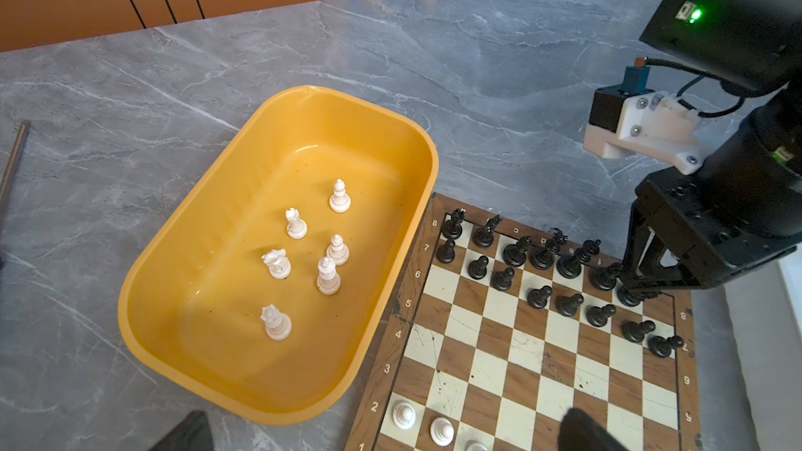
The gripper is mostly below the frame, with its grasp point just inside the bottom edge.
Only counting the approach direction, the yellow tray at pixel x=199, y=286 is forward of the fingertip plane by 0.183 m.
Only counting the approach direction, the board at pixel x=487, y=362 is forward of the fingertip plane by 0.139 m.
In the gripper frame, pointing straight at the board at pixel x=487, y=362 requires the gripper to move down.
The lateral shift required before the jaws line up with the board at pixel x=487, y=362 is 0.079 m to the right.
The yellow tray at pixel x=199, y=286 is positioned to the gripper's left.
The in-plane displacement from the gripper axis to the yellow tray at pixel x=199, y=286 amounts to 0.151 m to the left and 0.086 m down.
